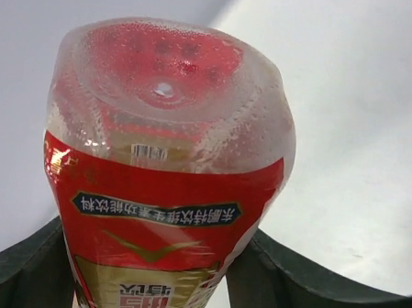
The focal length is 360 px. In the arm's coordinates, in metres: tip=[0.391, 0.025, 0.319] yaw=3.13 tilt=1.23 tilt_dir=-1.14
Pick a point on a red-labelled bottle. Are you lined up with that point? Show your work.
Red-labelled bottle: at (163, 182)
Going straight down, the gripper lands at: (398, 223)
Offset right in the image ~ 0.060 m (measured parallel to the ground, though from here the point appears left of the landing spot)
Offset up in the image ~ 0.006 m
Image right, in the arm's axes = (cos(yaw), sin(yaw)) = (cos(3.13), sin(3.13)) = (-1.000, 0.012)
Image up, in the arm's axes = (-sin(yaw), cos(yaw)) = (-0.012, -1.000)
Move = offset right * image right + offset up * image up = 0.060 * (-1.000, 0.012) + 0.006 * (-0.012, -1.000) = (-0.060, -0.005) m
Target = tip + move = (0.391, 0.025) + (-0.060, -0.005) = (0.331, 0.020) m
Distance to move = sqrt((-0.060)**2 + (-0.005)**2) = 0.060 m
Lined up (within 0.02 m)? 0.060 >= 0.02, so no
